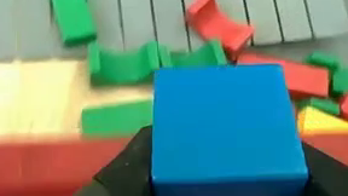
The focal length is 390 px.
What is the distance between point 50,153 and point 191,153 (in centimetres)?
6.1

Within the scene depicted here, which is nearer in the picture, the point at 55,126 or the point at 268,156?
the point at 268,156

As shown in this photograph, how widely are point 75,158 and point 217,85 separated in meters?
0.058

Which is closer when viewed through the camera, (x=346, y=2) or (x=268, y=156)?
(x=268, y=156)

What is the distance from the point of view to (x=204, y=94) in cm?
8.8

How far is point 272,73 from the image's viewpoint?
9.0 cm

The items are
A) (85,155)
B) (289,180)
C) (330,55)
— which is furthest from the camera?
(330,55)

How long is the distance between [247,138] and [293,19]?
13.62 inches

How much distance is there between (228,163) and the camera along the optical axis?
3.11 inches

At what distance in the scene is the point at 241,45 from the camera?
0.372 metres

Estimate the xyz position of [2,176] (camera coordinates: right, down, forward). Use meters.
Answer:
(-0.051, 0.023, 0.119)

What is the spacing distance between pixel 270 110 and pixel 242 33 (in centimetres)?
30.5

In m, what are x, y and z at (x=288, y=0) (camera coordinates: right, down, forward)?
(0.120, -0.102, 0.403)

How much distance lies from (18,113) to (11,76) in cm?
3.4

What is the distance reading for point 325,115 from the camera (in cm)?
35.3

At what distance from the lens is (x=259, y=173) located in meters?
0.078

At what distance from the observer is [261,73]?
0.297 feet

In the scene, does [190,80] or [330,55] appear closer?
[190,80]

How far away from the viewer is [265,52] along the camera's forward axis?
0.396 meters

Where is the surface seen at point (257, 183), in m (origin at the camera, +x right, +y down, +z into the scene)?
(0.017, 0.017, 0.079)

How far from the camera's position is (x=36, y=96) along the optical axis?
0.340 meters

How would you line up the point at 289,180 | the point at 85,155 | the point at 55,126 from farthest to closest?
the point at 55,126, the point at 85,155, the point at 289,180
